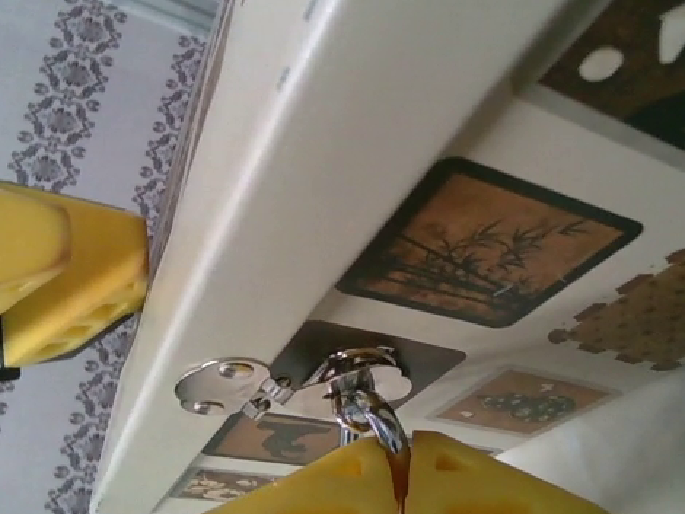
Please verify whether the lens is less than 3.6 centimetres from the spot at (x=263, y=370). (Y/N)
N
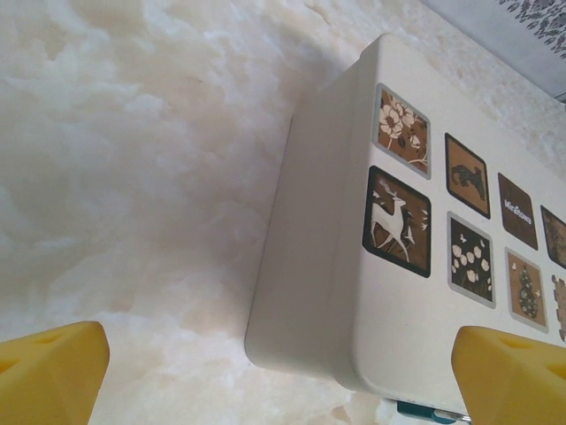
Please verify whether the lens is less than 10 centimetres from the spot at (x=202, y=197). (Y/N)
N
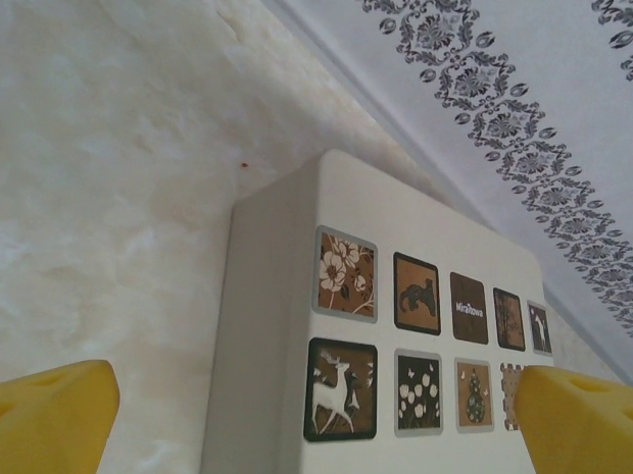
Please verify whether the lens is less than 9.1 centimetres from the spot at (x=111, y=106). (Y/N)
N
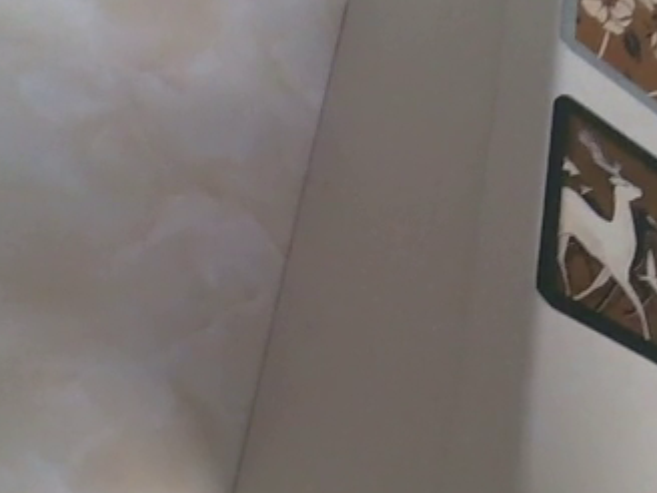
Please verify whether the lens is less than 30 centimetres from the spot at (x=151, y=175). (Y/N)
Y
